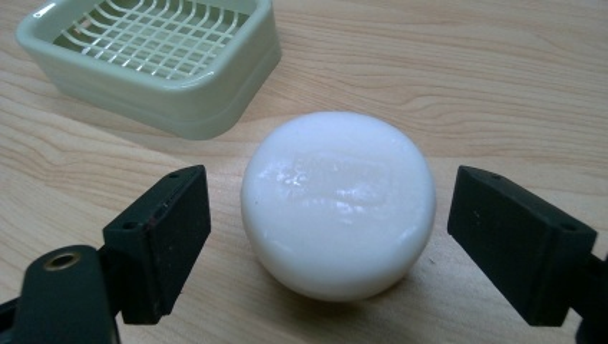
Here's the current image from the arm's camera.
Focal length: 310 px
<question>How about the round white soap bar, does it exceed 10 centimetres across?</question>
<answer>nope</answer>
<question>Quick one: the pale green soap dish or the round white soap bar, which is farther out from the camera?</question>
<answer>the pale green soap dish</answer>
